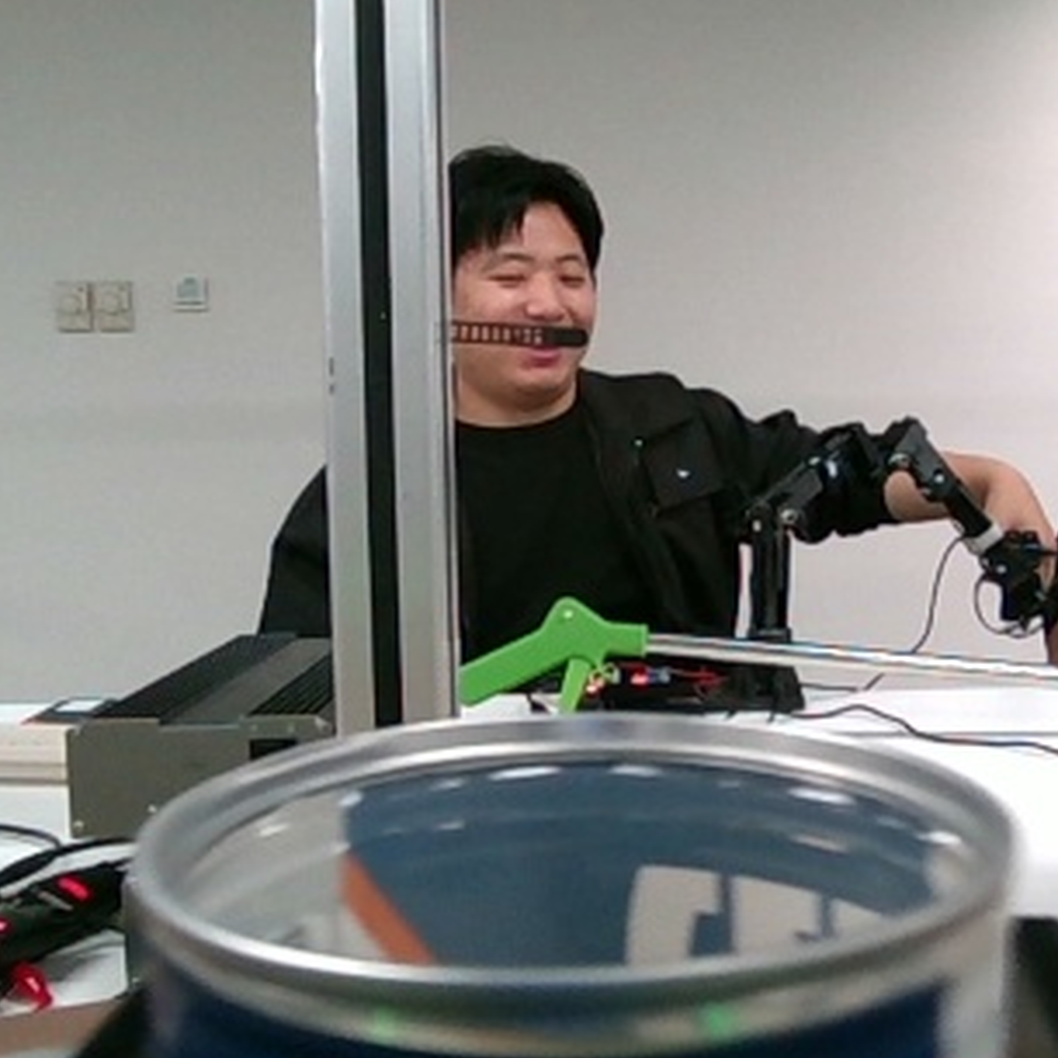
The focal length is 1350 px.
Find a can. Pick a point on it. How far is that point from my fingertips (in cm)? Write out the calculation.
Where the fingertips would meet: pixel (637, 1018), depth ≈ 16.4 cm
Can: pixel (560, 1018), depth ≈ 9.3 cm
Forward = object depth - fingertip depth = 9.3 - 16.4 = -7.1 cm
Right of the fingertips ≈ -0.1 cm
Down from the fingertips ≈ -2.7 cm
Total distance = √(forward² + right² + down²) = √((-7.1)² + (-0.1)² + (-2.7)²) = 7.6 cm
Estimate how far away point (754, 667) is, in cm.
111.2
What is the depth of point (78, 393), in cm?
330.1
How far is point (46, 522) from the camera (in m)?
3.326
